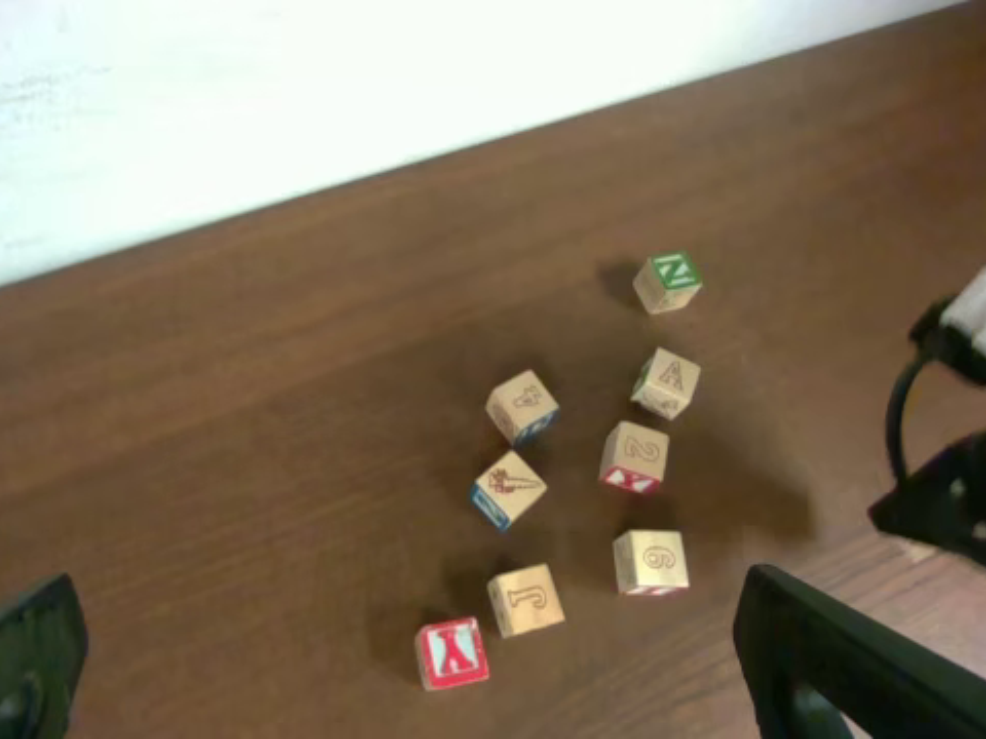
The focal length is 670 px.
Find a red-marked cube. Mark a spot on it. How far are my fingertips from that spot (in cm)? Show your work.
Where the fingertips would meet: at (407, 606), depth ≈ 9.5 cm
Red-marked cube: at (450, 653), depth ≈ 33.9 cm
Ahead = object depth - fingertip depth = 33.9 - 9.5 = 24.4 cm
Right of the fingertips ≈ 2.0 cm
Down from the fingertips ≈ 11.1 cm
Total distance = √(ahead² + right² + down²) = √(24.4² + 2.0² + 11.1²) = 26.9 cm
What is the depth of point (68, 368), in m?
0.43
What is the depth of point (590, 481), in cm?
42.1
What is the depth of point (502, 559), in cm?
39.4
